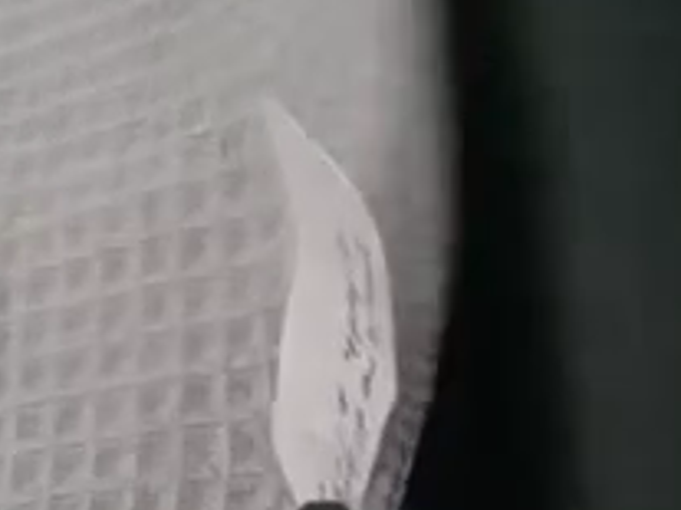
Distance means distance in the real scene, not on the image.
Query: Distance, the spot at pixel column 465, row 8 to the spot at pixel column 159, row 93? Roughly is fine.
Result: ~2 in.
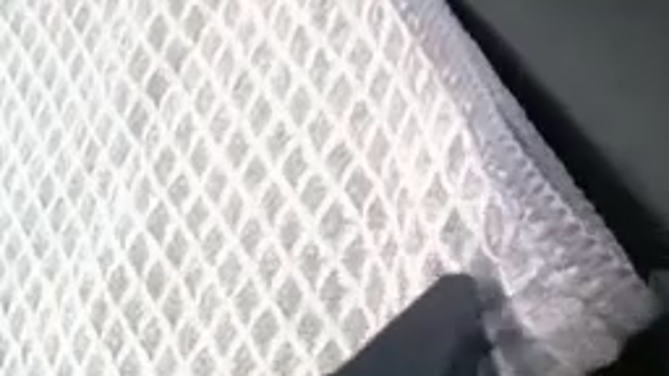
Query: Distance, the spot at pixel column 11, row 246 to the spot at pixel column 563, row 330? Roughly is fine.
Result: ~5 in.
